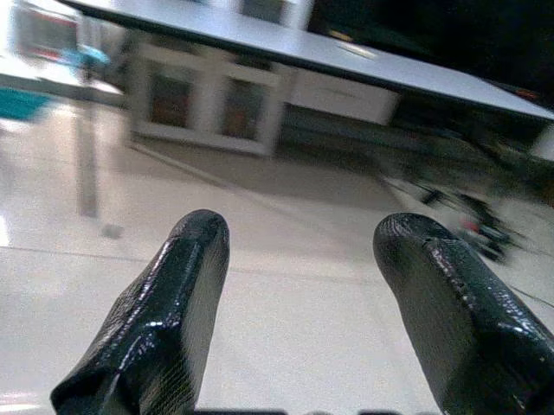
Q: Give the depth of the spot at pixel (404,245) relative to the camera. [cm] Round it.
A: 8 centimeters
Q: How far does the camera sit from the spot at pixel (315,56) in cm? Round it.
A: 102 centimeters
Q: Checking: how far is the spot at pixel (266,49) from my camera right now in cm? Round it.
A: 95 centimeters
Q: Say how much deeper the spot at pixel (376,78) sits than the spot at pixel (177,287). [cm] Round it.
A: 93 centimeters
Q: Please give distance of the spot at pixel (266,49) from the spot at pixel (404,245). [cm] Round it.
A: 97 centimeters
Q: How far is the spot at pixel (177,287) to the spot at pixel (376,78) in cm? Round it.
A: 105 centimeters
